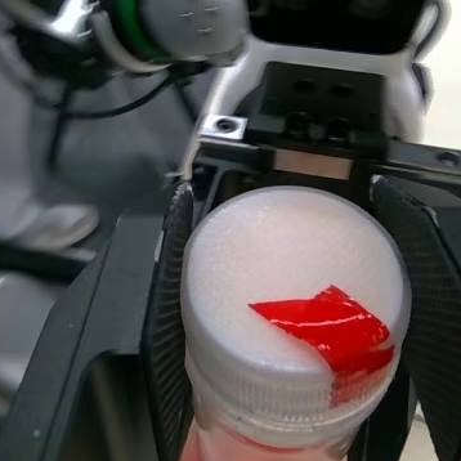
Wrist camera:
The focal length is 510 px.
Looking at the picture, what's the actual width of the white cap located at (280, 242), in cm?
I'd put it at 3.3 centimetres.
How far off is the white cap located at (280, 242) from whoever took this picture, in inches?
It's roughly 3.2 inches from the lens.
